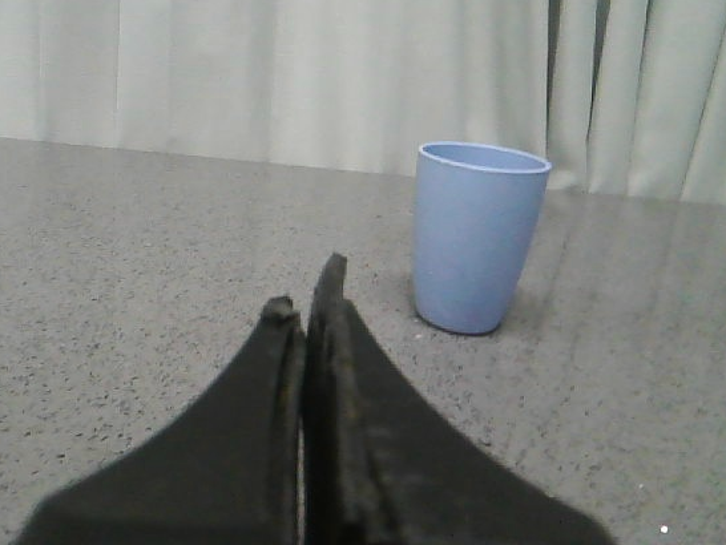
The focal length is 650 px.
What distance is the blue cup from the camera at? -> About 36.4 centimeters
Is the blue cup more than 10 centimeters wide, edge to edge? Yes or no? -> No
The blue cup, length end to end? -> About 12.4 centimeters
